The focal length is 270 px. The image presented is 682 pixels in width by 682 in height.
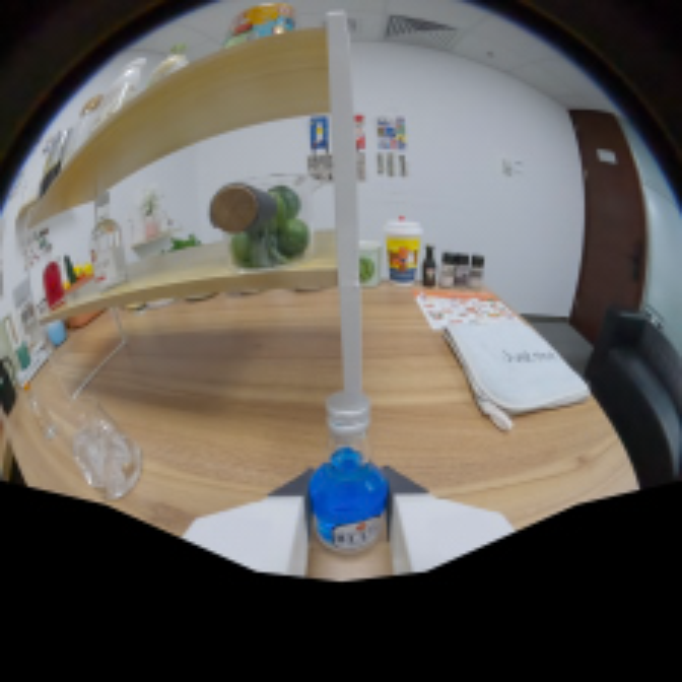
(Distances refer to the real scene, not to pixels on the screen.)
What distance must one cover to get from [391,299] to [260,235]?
0.42 m

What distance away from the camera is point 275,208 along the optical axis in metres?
0.12

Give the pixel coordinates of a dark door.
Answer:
(610, 214)

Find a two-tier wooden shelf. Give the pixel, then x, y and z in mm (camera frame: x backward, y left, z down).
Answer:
(229, 278), at (-145, 66, -38)

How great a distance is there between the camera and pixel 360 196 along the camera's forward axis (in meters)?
1.70

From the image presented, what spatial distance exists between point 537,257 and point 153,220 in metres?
2.92

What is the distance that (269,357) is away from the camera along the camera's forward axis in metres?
0.36

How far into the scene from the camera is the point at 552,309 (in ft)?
6.66

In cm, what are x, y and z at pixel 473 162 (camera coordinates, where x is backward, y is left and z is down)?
(-147.7, -100.6, -137.2)

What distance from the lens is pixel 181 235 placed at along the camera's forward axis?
5.222ft

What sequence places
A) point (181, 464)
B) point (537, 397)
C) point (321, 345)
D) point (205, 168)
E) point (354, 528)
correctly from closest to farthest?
point (354, 528) → point (181, 464) → point (537, 397) → point (321, 345) → point (205, 168)

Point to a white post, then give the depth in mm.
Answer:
(348, 214), 122 mm

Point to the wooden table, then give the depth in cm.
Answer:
[275, 382], 31.3 cm

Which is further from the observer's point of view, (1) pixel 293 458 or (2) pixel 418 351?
(2) pixel 418 351

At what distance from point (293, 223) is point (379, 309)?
0.37m

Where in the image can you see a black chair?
(643,382)

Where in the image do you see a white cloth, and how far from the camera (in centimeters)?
(513, 366), 28.4 centimeters

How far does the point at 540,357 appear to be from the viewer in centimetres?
29.9

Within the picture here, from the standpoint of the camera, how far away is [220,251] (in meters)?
0.24

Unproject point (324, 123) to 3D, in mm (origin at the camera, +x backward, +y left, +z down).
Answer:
(-1412, 122, -1582)

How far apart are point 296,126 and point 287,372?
6.472ft

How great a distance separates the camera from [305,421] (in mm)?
255

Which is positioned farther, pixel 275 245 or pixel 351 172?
pixel 275 245
